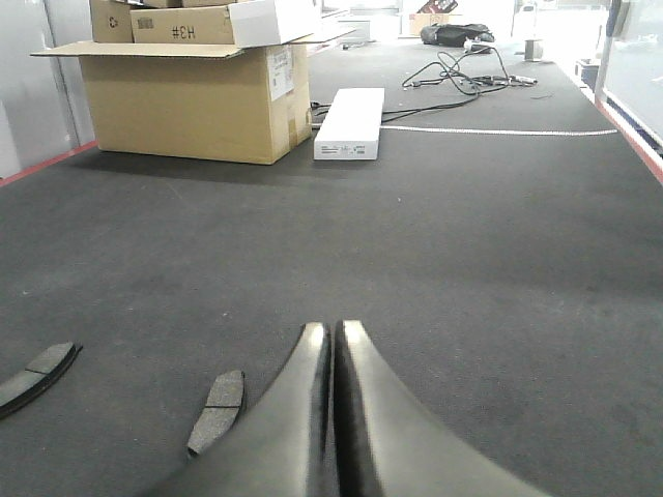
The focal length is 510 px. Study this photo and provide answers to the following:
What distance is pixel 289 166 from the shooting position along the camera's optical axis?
110.4 cm

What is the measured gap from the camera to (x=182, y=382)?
50.9cm

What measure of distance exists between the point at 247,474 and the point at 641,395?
0.518m

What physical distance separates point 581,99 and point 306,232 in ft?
3.857

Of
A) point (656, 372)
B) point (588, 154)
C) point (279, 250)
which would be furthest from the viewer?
point (588, 154)

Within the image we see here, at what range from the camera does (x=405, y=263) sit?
0.709 m

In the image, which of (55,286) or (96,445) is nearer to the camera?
(96,445)

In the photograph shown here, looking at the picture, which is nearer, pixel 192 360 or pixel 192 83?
pixel 192 360

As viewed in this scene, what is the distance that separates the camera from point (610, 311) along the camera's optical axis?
59.3 centimetres

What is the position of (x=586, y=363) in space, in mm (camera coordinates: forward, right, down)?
(514, 255, 132)

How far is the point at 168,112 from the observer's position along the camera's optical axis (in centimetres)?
112.5

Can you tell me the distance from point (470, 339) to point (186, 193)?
63.2 centimetres

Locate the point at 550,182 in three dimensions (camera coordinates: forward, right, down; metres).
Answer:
(0.965, 0.412, -0.093)

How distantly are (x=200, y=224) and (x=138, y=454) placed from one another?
0.461m

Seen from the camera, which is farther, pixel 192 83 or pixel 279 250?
pixel 192 83

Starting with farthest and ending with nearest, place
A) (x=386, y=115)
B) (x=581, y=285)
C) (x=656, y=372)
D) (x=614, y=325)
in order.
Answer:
(x=386, y=115)
(x=581, y=285)
(x=614, y=325)
(x=656, y=372)

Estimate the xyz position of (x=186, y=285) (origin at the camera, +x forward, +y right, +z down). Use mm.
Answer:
(675, -190, 70)

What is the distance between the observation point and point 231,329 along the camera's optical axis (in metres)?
0.584

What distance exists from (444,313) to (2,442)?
457 mm

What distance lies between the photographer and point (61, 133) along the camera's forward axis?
127.8 cm

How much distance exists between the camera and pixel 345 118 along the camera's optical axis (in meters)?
1.263

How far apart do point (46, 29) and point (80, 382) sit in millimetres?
1026

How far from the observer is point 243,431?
0.261 feet
